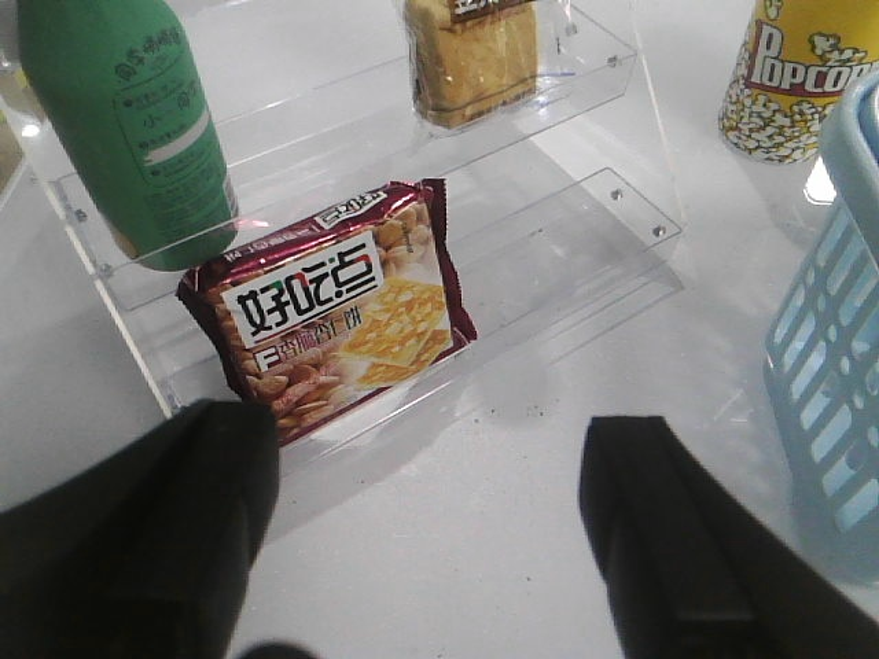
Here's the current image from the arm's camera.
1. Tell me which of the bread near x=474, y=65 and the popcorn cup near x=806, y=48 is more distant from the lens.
the popcorn cup
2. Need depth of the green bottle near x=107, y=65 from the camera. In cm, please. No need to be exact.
26 centimeters
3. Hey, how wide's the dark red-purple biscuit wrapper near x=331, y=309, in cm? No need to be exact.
13 centimeters
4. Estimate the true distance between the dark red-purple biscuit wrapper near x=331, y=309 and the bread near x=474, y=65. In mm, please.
165 millimeters
